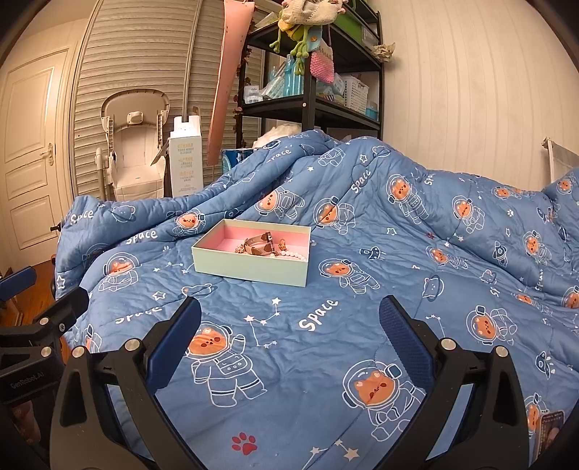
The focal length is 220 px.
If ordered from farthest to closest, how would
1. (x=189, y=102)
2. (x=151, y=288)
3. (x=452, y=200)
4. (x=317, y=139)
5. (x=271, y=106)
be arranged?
(x=189, y=102)
(x=271, y=106)
(x=317, y=139)
(x=452, y=200)
(x=151, y=288)

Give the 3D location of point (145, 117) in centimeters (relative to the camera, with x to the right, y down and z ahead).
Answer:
(-92.0, -74.5, 106.6)

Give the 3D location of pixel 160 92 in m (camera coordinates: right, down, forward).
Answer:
(-0.864, -0.948, 1.082)

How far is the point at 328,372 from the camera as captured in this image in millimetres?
203

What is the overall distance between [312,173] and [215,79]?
1.57m

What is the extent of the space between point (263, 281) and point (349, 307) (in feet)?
0.47

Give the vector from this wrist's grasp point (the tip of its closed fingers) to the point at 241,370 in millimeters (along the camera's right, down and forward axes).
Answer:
(-51, 107, 70)

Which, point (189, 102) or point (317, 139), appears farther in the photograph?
point (189, 102)

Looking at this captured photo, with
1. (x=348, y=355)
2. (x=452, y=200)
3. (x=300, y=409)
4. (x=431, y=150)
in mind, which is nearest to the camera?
(x=300, y=409)

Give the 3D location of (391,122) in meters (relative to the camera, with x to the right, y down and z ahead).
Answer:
(0.677, -0.738, 1.237)

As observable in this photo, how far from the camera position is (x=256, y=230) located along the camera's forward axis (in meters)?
0.49

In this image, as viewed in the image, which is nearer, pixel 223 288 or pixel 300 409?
pixel 300 409

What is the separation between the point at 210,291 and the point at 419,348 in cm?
31.8

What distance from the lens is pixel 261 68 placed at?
66.56 inches

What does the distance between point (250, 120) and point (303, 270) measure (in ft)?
6.16

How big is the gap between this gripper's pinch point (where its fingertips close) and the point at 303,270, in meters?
0.22

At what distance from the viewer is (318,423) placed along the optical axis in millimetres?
145

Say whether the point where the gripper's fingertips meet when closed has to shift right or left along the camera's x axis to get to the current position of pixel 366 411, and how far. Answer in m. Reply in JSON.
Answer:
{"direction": "right", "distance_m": 0.074}

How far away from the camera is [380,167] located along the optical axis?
0.52m

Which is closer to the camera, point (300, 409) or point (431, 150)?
point (300, 409)

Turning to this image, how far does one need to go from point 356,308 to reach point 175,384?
0.26 m

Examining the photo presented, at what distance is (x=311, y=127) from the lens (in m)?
0.79

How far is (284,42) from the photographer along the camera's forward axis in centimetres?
70.4

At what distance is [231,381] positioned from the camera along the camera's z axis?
0.18m

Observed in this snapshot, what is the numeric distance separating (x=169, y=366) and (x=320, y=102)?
95.4cm

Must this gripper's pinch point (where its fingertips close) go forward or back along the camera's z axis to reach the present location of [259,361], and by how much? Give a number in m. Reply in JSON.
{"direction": "forward", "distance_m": 0.084}

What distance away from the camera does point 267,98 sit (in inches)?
38.07
